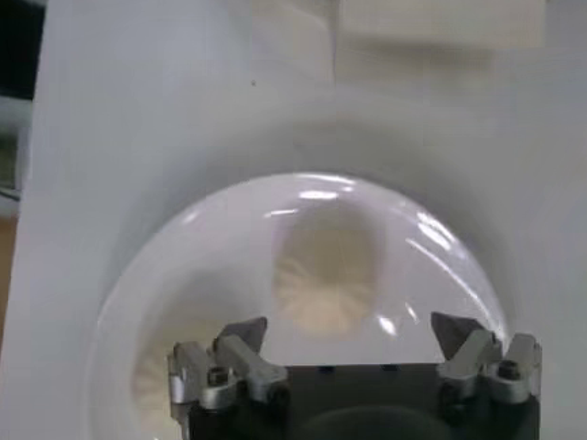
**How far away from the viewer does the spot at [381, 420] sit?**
5.1 in

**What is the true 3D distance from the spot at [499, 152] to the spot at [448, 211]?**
2.7 in

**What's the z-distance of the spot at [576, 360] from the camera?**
13.8 in

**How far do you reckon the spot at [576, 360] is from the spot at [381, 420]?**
12.2 in

